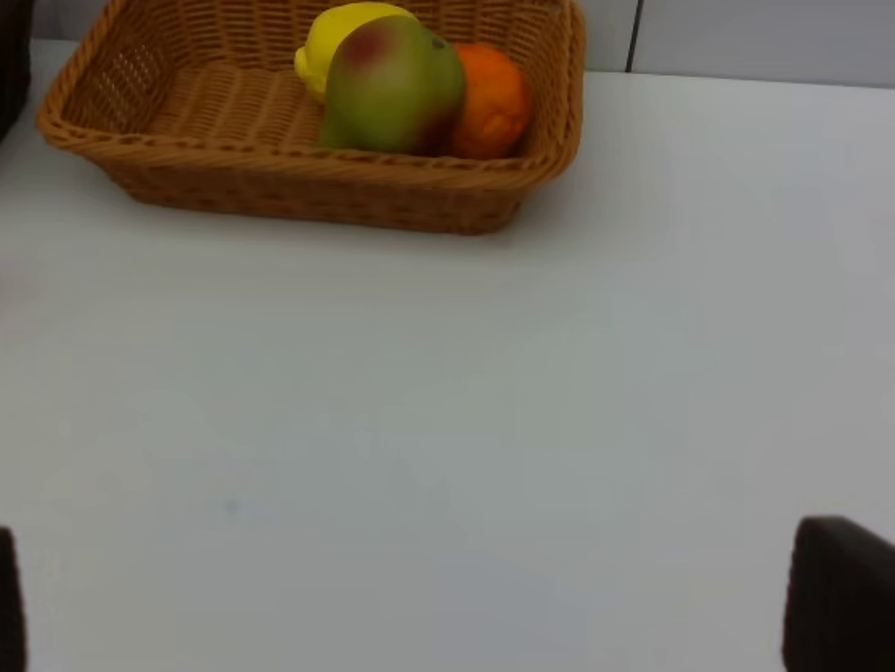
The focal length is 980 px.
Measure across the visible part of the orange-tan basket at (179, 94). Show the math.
Actual size ≈ 30.0 cm
Opposite edges: (54, 84), (580, 114)
Size in the image = sqrt((580 - 54)^2 + (114 - 84)^2) = 527 px
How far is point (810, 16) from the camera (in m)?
0.635
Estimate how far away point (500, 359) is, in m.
0.509
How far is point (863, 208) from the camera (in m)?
0.586
